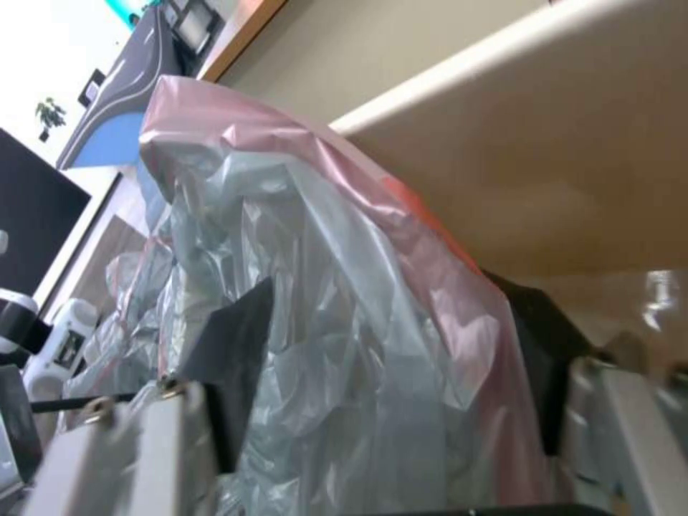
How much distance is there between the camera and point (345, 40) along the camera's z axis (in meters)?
0.35

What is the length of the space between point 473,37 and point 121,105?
19.205 feet

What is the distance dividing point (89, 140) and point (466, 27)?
6187 millimetres

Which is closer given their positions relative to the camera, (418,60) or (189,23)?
(418,60)

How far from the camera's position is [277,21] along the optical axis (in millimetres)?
352

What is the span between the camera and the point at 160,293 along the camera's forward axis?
1244mm

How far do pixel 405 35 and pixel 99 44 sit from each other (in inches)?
238.18

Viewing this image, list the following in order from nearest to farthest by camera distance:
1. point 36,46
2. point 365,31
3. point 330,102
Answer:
point 365,31
point 330,102
point 36,46

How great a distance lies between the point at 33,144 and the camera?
4.81 m

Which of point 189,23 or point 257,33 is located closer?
point 257,33

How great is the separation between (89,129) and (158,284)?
4.96 metres

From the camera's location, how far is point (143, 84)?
16.064ft

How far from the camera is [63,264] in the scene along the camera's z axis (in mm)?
5142

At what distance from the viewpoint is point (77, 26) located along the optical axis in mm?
4638

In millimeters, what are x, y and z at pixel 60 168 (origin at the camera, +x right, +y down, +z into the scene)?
(-4138, -1007, 5072)

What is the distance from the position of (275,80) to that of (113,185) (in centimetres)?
647.9

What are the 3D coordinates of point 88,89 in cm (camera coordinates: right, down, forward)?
(-362.4, -181.7, 492.7)

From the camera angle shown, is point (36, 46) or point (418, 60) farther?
point (36, 46)

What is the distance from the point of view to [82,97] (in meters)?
4.93

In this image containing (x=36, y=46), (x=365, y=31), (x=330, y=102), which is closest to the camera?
(x=365, y=31)

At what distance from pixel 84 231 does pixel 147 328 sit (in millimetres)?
5503

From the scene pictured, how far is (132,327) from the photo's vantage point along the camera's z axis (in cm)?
119.9

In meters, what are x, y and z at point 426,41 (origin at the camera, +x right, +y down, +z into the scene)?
(0.078, -0.156, 0.331)
